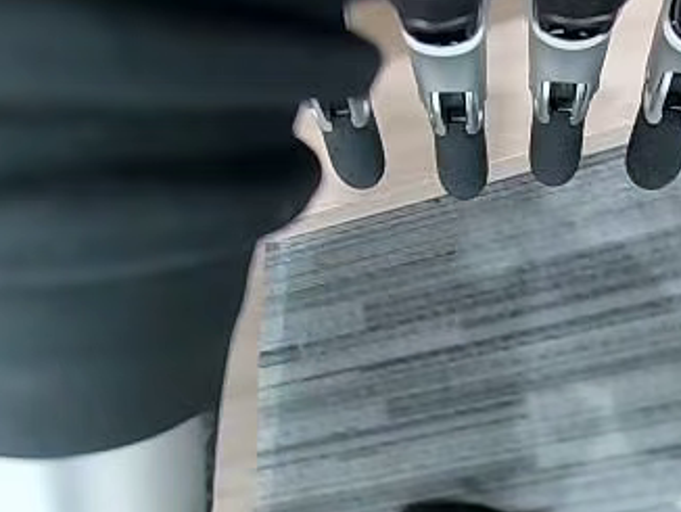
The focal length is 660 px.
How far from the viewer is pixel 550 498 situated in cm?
60.0

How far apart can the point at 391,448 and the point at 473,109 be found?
0.544 meters

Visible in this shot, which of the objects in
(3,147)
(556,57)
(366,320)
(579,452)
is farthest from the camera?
(366,320)

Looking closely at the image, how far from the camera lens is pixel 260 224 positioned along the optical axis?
7.0 cm

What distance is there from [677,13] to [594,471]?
1.846ft

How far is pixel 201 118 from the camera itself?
0.059 meters

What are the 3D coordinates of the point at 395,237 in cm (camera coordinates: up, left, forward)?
(1.9, -5.6, 67.0)

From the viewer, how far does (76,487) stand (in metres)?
0.073

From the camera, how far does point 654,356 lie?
1.899ft

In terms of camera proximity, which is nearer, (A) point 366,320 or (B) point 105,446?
(B) point 105,446

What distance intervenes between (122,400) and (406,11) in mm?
91

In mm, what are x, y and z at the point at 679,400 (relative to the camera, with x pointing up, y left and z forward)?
(-132, -314, 568)

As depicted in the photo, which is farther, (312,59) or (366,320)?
(366,320)

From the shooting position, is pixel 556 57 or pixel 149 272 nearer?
pixel 149 272

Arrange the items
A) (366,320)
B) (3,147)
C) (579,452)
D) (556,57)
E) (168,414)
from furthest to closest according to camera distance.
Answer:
(366,320) → (579,452) → (556,57) → (168,414) → (3,147)

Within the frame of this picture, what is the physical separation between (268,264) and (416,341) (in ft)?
0.585

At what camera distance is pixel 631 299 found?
590 millimetres

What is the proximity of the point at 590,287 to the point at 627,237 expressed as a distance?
5.8 cm

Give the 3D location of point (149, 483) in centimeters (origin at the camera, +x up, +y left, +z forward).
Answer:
(-2.6, 2.2, 7.7)

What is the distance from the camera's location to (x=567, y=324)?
1.994ft

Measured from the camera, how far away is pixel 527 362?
0.617m

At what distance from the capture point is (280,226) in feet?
0.238

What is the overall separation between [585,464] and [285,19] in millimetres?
622
